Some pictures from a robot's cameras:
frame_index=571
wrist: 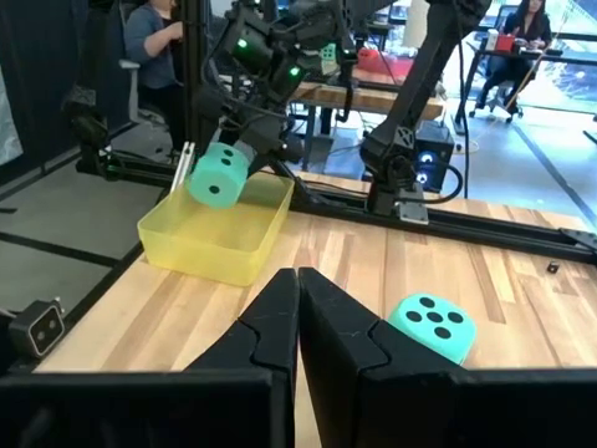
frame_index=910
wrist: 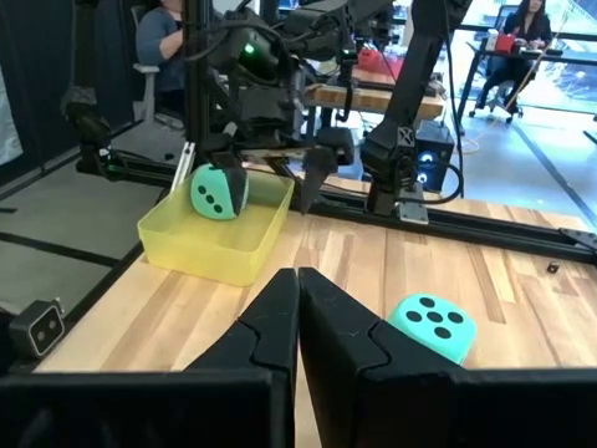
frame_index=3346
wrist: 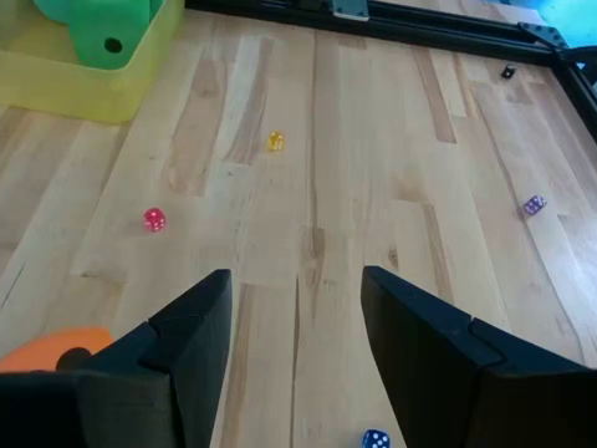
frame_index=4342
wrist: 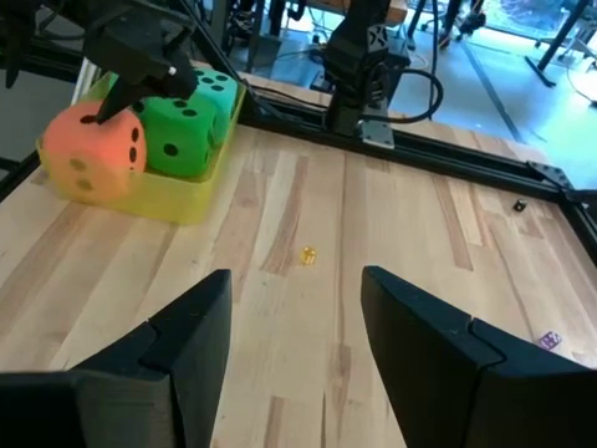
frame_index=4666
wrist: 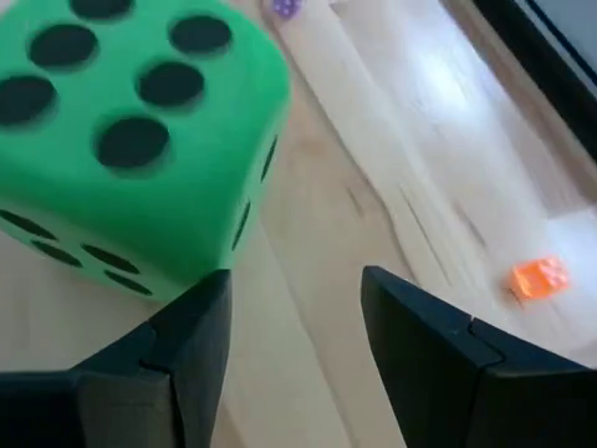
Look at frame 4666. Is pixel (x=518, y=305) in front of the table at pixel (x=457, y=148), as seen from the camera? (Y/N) Y.
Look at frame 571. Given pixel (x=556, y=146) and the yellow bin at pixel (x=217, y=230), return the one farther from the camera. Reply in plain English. Pixel (x=556, y=146) is the more distant one.
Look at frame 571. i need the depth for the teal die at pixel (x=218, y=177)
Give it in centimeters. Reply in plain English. Close to 60.9 centimetres.
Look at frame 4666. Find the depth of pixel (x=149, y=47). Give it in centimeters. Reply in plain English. It's 9.9 centimetres away.
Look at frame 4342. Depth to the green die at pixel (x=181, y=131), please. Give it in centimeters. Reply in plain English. 44.4 centimetres from the camera.
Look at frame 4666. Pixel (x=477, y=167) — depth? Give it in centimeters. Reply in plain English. 21.1 centimetres or so.
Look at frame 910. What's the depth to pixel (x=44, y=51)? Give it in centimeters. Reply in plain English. Looks like 259.9 centimetres.
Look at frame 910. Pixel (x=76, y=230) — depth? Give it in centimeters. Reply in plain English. 219.4 centimetres.
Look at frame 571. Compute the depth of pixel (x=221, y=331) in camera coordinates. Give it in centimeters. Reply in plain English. 50.3 centimetres from the camera.
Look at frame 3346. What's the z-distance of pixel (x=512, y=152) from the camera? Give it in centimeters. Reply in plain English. Approximately 47.5 centimetres.
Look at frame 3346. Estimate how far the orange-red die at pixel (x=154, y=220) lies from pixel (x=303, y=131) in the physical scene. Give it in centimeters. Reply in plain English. roughly 19.2 centimetres
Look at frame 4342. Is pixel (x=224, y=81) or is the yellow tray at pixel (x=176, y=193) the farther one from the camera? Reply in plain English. The more distant is pixel (x=224, y=81).
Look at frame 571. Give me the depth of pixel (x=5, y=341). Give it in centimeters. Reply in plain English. Close to 68.2 centimetres.
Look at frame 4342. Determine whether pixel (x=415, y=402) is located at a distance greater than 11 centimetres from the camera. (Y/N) N.
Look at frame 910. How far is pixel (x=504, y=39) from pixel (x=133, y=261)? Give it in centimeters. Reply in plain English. About 409.9 centimetres, straight-line.
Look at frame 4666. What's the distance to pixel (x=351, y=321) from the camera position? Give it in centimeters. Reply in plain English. Estimated at 16.5 centimetres.
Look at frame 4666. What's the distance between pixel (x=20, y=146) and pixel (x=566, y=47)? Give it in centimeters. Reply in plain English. approx 27.7 centimetres
